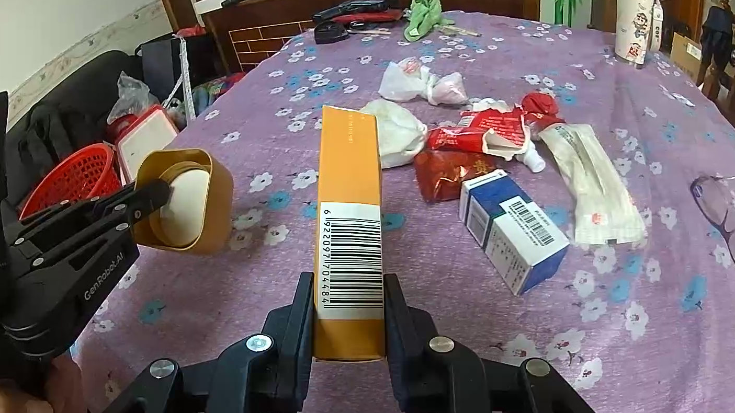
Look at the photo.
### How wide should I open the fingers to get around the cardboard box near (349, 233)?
around 2.2 centimeters

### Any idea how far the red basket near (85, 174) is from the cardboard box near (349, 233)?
around 53.0 centimeters

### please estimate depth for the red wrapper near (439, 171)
around 22.8 centimeters

